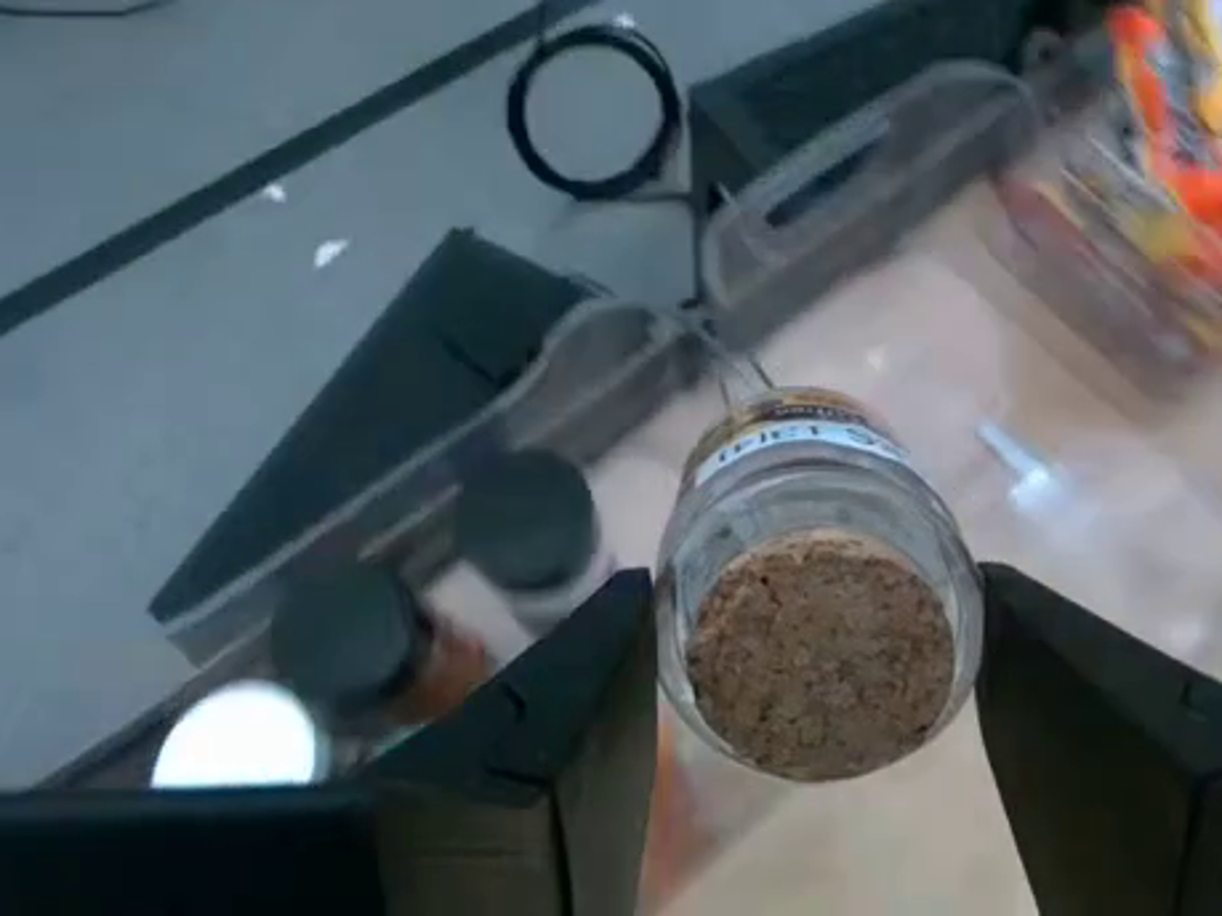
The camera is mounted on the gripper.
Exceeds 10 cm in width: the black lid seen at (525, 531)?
Nope.
